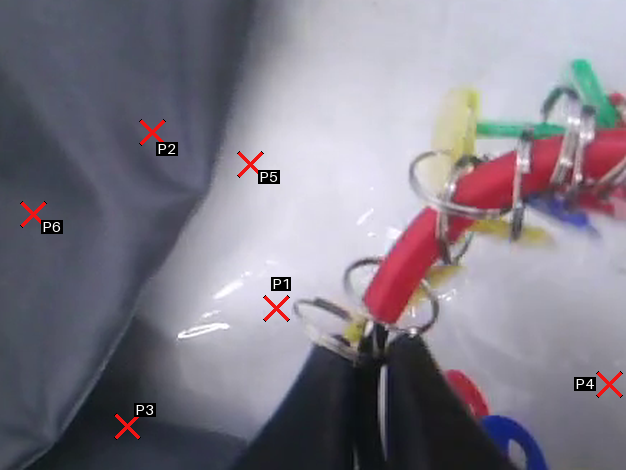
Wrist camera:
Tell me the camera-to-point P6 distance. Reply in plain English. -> 19.6 cm.
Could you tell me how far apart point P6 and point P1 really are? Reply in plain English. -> Best guess: 7.0 cm.
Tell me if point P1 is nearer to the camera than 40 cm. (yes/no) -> yes
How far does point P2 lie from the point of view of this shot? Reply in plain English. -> 18.1 cm, roughly.
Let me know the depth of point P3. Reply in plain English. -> Approximately 20.7 cm.
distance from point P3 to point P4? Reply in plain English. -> Straight line: 13.3 cm.
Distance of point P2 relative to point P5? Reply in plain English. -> Straight line: 3.3 cm.
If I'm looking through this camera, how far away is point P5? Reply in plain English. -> The camera is 20.5 cm from point P5.
